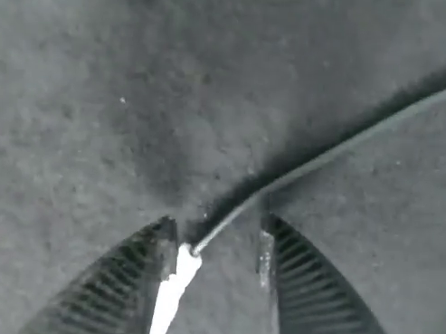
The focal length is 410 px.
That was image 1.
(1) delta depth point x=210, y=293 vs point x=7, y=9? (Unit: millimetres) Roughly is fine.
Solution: roughly 51 millimetres
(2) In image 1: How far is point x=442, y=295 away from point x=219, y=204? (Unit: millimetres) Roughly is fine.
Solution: roughly 108 millimetres
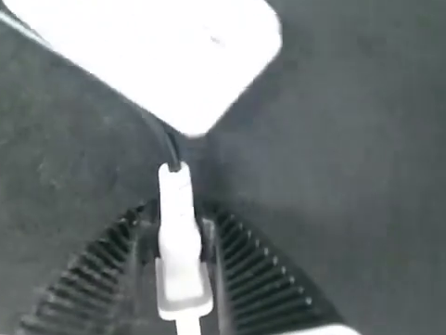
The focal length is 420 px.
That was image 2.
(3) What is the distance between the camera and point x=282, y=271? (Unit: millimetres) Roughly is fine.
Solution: roughly 100 millimetres
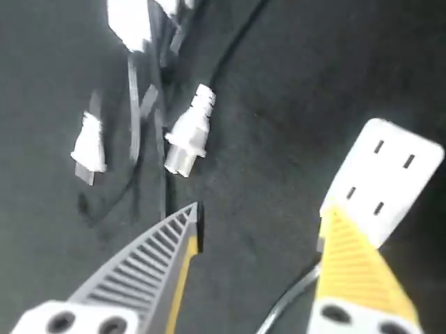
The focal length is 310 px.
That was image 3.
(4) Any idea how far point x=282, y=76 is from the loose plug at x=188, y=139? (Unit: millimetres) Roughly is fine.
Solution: roughly 78 millimetres
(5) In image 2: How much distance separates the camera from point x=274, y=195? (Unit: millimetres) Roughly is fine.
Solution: roughly 123 millimetres
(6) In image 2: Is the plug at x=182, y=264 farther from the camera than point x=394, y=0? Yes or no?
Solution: yes
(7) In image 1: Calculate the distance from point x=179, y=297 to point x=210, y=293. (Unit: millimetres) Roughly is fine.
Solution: roughly 13 millimetres
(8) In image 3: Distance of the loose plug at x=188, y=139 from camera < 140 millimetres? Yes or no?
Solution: no
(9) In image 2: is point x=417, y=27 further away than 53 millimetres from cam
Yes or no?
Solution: yes
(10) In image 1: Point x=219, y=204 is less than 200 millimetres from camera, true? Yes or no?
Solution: yes
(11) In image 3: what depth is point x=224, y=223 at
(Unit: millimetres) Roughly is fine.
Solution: roughly 216 millimetres
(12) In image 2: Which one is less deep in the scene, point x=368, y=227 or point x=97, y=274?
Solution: point x=97, y=274
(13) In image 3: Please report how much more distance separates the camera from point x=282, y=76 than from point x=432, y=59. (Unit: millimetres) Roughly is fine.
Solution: roughly 47 millimetres
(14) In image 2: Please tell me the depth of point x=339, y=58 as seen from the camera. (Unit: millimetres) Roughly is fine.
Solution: roughly 105 millimetres
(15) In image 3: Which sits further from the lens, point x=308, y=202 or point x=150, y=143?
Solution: point x=150, y=143
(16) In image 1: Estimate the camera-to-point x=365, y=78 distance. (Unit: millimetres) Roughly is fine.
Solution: roughly 133 millimetres
